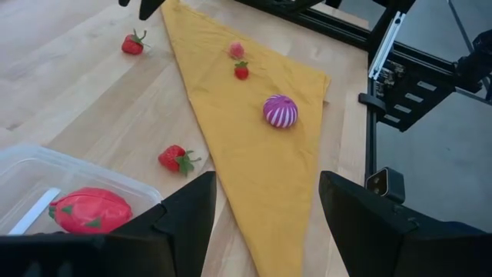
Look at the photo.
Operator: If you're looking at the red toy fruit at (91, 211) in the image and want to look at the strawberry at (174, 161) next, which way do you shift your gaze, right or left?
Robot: right
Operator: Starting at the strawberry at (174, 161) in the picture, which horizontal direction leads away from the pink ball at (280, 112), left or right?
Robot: left
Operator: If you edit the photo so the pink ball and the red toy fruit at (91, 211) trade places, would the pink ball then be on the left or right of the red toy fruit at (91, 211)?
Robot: left
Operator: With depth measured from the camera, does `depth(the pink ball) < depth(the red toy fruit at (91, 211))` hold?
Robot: no
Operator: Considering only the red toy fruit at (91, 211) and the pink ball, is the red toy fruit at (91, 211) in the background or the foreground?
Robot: the foreground
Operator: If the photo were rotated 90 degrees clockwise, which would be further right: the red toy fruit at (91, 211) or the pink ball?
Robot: the pink ball
